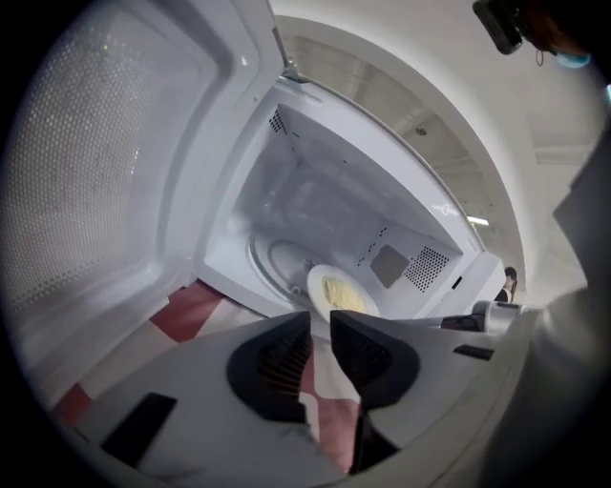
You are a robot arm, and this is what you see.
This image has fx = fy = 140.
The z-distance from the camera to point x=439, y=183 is 11.2 cm.
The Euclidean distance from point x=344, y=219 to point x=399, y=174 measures 26.6 cm.
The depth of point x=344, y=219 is 37.8 cm.
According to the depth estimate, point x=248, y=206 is 24.8 cm from the camera.
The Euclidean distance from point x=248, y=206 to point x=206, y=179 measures 16.5 cm.
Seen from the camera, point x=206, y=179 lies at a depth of 8.8 cm.
